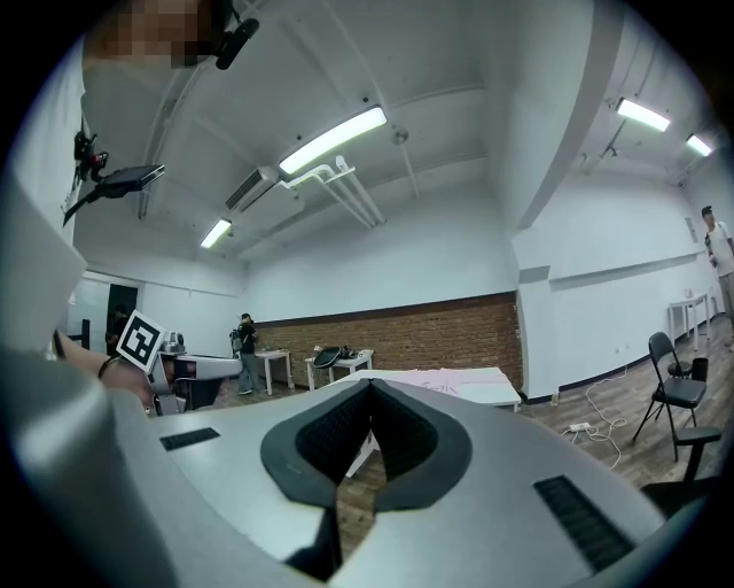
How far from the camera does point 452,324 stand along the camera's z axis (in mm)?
2150

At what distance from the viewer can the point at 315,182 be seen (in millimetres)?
2214

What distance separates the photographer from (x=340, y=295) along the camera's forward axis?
9.160 feet

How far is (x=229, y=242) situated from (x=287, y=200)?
8.768ft

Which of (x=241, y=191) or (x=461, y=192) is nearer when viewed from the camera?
(x=241, y=191)

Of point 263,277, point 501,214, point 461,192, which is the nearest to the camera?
point 501,214

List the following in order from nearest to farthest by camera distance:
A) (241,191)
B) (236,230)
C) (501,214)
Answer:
(241,191)
(501,214)
(236,230)

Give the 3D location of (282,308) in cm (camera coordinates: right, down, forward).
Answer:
(-183.8, 24.7, 337.9)

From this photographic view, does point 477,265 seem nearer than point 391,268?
Yes

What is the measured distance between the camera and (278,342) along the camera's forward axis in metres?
3.488

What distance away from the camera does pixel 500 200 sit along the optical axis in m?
1.805

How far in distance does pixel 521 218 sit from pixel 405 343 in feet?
6.947

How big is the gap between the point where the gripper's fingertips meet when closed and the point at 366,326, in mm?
2591

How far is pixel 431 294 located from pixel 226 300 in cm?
461.0

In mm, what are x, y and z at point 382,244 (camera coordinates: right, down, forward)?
(173, -804, 2600)

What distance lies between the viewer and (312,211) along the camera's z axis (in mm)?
2720

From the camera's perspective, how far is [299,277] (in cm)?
326.0

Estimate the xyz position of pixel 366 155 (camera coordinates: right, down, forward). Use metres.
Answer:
(-0.062, -1.808, 1.875)

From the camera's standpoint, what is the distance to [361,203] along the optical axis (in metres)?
2.481

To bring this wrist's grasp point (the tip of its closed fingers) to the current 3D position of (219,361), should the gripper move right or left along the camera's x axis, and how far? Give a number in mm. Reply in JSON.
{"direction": "left", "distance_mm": 220}

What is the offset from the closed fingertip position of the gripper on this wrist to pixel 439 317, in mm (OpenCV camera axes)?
(927, 230, 2127)

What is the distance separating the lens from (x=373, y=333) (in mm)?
2601

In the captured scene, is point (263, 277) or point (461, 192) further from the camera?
point (263, 277)

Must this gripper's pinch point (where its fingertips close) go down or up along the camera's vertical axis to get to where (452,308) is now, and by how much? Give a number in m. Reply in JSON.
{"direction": "down", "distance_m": 0.105}

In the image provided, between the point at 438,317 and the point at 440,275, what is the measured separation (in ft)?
1.859

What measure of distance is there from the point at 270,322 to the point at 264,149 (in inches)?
128.58

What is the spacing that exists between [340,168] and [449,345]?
8.098ft
